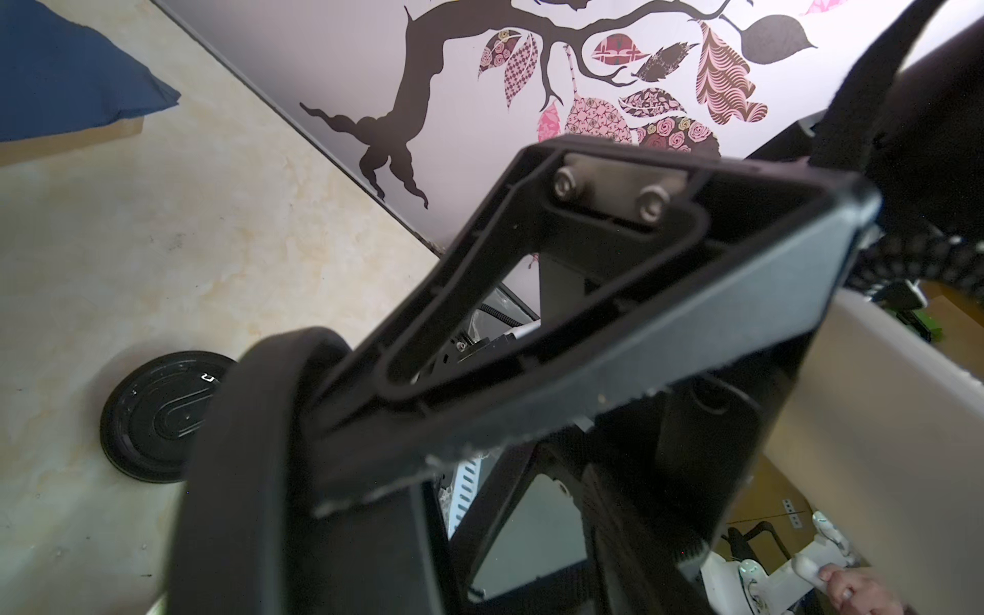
How far laterally do the gripper fingers have to travel to be aligned with the black lid?
[A] 261 mm right [B] 261 mm left
Answer: [B]
Say the depth of the black lid.
[A] 1181 mm [B] 264 mm [C] 558 mm
Answer: [B]
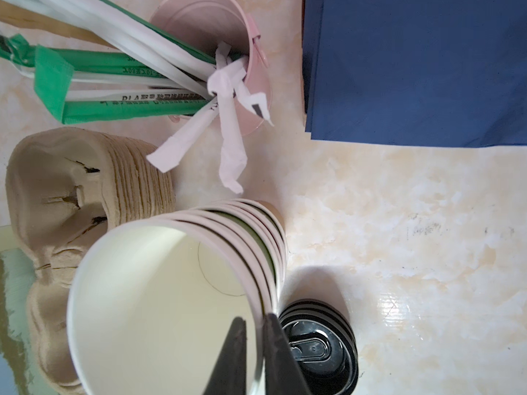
How far laterally do the gripper fingers have to travel to be aligned with the lid at (318, 331)?
[A] 68 mm left [B] 68 mm right
Answer: [B]
Say the depth of the lid at (318, 331).
[A] 2658 mm [B] 578 mm [C] 270 mm [D] 1240 mm
Answer: [C]
